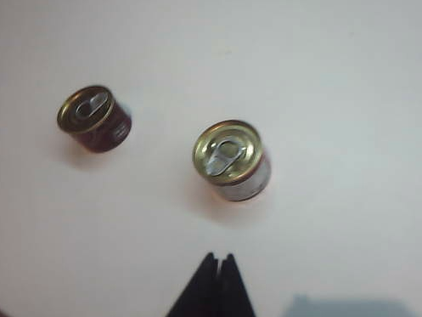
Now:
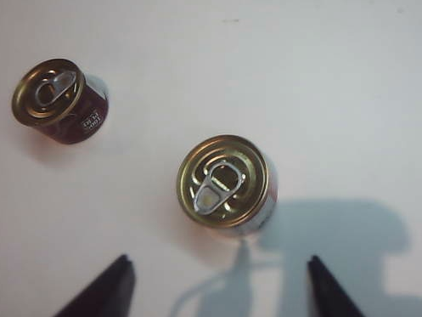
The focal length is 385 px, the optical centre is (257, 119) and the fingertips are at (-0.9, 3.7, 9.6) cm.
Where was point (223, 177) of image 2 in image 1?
[227, 149]
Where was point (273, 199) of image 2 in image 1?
[268, 167]
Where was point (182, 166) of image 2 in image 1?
[197, 144]
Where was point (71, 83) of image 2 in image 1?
[104, 101]
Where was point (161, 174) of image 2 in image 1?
[179, 165]
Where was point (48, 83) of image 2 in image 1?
[86, 103]
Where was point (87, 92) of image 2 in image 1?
[117, 107]
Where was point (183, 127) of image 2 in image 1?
[195, 130]
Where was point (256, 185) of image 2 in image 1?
[252, 152]
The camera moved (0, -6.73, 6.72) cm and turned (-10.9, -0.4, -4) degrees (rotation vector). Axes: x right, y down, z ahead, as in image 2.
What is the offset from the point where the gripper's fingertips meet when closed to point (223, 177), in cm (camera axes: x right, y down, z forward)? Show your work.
In image 1: (227, 149)
Lens distortion: small
With the camera's turn undone = (227, 149) rotated by (10.9, 0.4, 4) degrees = (230, 73)
Parallax in y = 73 - 177 = -104 px
Pixels from centre = 73 - 119 = -46 px
Depth = (focal length · move down - pixels from centre · move ahead) / parallax = (385 · (-6.73) - (-46) · 6.72) / (-104) = (-2591.05 - (-309.12)) / (-104) = -2281.93 / (-104) = 21.9 cm
Right of the camera = (x - centre x) · depth / focal length = (223 - 257) · 21.9 / 385 = -1.9 cm
Down from the camera = (y - centre y) · depth / focal length = (177 - 119) · 21.9 / 385 = 3.3 cm
Offset = (right, down, depth) - fingertips = (-1.9, 3.3, 21.9) - (-0.9, 3.7, 9.6) = (-1.0, -0.4, 12.3) cm
If I closed now, would that point be between the fingertips? no
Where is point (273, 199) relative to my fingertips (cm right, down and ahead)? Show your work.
In image 1: (268, 167)
Lens distortion: small
With the camera's turn undone = (268, 167) rotated by (10.9, 0.4, 4) degrees = (270, 94)
Parallax in y = 94 - 199 = -105 px
Pixels from centre = 94 - 119 = -25 px
Depth = (focal length · move down - pixels from centre · move ahead) / parallax = (385 · (-6.73) - (-25) · 6.72) / (-105) = (-2591.05 - (-168)) / (-105) = -2423.05 / (-105) = 23.1 cm
Right of the camera = (x - centre x) · depth / focal length = (273 - 257) · 23.1 / 385 = 1.0 cm
Down from the camera = (y - centre y) · depth / focal length = (199 - 119) · 23.1 / 385 = 4.8 cm
Offset = (right, down, depth) - fingertips = (1.0, 4.8, 23.1) - (-0.9, 3.7, 9.6) = (1.9, 1.1, 13.5) cm
If I closed now, would that point be between the fingertips? no
